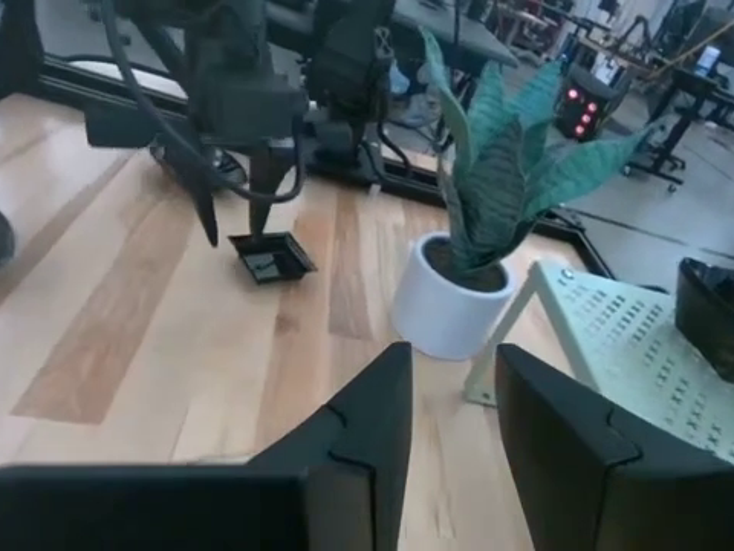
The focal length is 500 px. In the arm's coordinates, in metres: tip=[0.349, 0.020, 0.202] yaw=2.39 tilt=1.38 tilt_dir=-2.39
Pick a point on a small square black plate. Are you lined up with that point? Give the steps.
Small square black plate: at (272, 254)
Going straight down, the gripper lands: below the picture
Offset right in the picture ≈ -0.081 m
Offset up in the picture ≈ 0.318 m
Picture right, in the arm's axes = (cos(yaw), sin(yaw)) = (cos(2.39), sin(2.39)) = (-0.731, 0.683)
Picture up, in the arm's axes = (-sin(yaw), cos(yaw)) = (-0.683, -0.731)
Move = offset right × picture right + offset up × picture up = -0.081 × (-0.731, 0.683) + 0.318 × (-0.683, -0.731) = (-0.158, -0.288) m
Goal = tip + move = (0.349, 0.020) + (-0.158, -0.288) = (0.191, -0.268) m
Distance to move = √((-0.158)² + (-0.288)²) = 0.328 m
Lined up (within 0.02 m)? 0.328 ≥ 0.02, so no
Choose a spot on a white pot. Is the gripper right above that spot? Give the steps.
White pot: at (445, 314)
Going straight down, the gripper lands: below the picture
Offset right in the picture ≈ 0.072 m
Offset up in the picture ≈ 0.252 m
Picture right, in the arm's axes = (cos(yaw), sin(yaw)) = (cos(2.39), sin(2.39)) = (-0.731, 0.683)
Picture up, in the arm's axes = (-sin(yaw), cos(yaw)) = (-0.683, -0.731)
Move = offset right × picture right + offset up × picture up = 0.072 × (-0.731, 0.683) + 0.252 × (-0.683, -0.731) = (-0.225, -0.135) m
Goal = tip + move = (0.349, 0.020) + (-0.225, -0.135) = (0.124, -0.115) m
Distance to move = √((-0.225)² + (-0.135)²) = 0.262 m
Lined up (within 0.02 m)? 0.262 ≥ 0.02, so no
